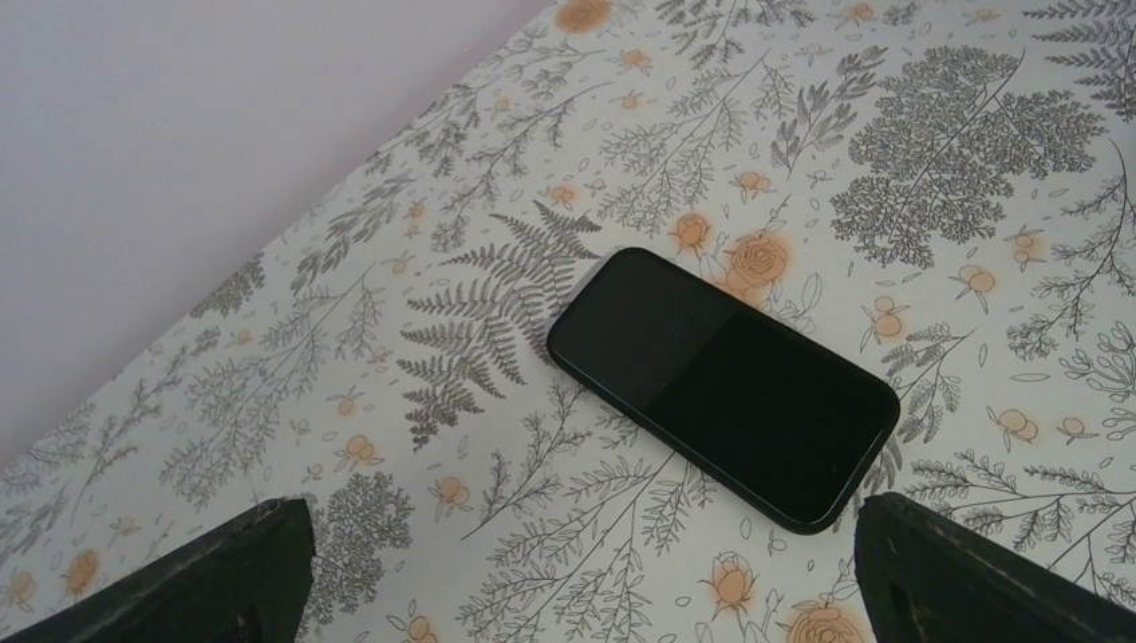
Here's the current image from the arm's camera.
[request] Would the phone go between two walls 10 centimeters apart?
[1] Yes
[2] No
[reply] [1] Yes
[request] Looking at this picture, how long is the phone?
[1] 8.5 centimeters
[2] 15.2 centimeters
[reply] [2] 15.2 centimeters
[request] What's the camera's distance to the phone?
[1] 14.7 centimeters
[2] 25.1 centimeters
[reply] [2] 25.1 centimeters
